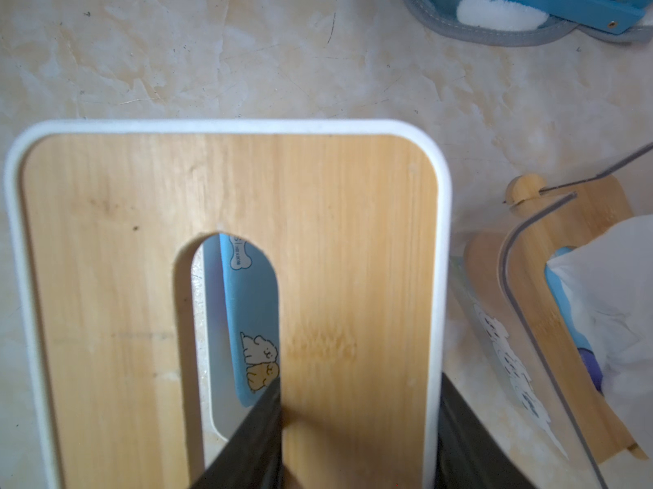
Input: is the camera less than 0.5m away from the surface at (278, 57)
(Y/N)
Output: Y
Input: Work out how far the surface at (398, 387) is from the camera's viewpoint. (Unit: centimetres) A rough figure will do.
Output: 8
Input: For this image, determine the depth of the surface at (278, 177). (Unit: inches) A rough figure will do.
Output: 3
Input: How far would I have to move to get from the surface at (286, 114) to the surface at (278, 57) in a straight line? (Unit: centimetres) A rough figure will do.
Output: 4
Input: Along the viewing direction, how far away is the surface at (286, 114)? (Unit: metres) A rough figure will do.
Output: 0.23
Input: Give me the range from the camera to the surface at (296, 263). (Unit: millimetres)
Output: 78
